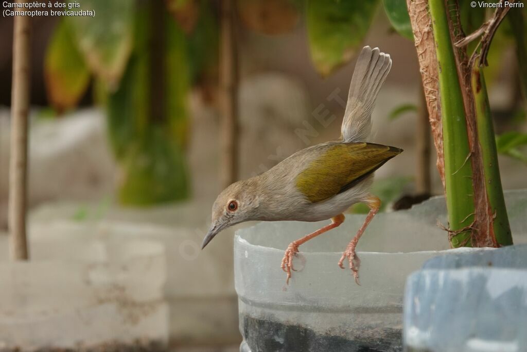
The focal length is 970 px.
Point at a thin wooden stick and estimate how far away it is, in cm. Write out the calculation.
Pixel: (19, 137)
Opposite edges: (17, 260), (21, 0)
Span in the image = √((21 - 17)² + (260 - 0)²) = 260 px
Physical span ≈ 13.9 cm
Depth = focal length · physical span / span in the image = 970 · 13.9 / 260 = 51.9 cm
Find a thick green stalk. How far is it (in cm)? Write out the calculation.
Pixel: (490, 159)
Opposite edges: (475, 67), (505, 245)
Span in the image = √((505 - 475)² + (245 - 67)²) = 181 px
Physical span ≈ 7.5 cm
Depth = focal length · physical span / span in the image = 970 · 7.5 / 181 = 40.2 cm
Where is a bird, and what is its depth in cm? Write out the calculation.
Pixel: (319, 174)
Opposite edges: (203, 246), (391, 59)
Span in the image = √((391 - 203)² + (246 - 59)²) = 265 px
Physical span ≈ 11.4 cm
Depth = focal length · physical span / span in the image = 970 · 11.4 / 265 = 41.7 cm
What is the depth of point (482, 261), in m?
0.353
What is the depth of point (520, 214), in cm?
44.4
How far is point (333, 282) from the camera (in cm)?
37.7
